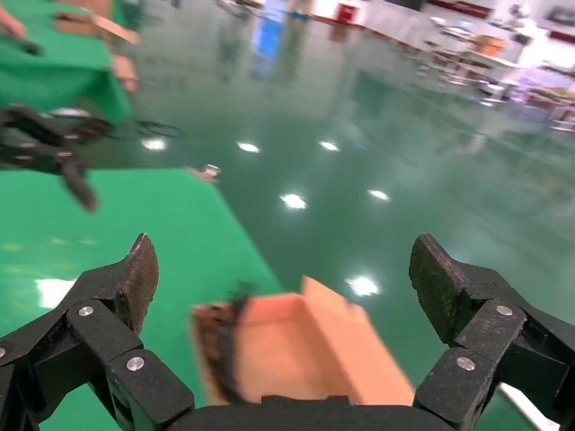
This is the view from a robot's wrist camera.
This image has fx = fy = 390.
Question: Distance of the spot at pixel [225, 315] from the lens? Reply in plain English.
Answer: Relative to the camera, the spot at pixel [225, 315] sits at a depth of 22.9 inches.

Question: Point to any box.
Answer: [305, 353]

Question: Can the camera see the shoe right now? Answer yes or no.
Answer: No.

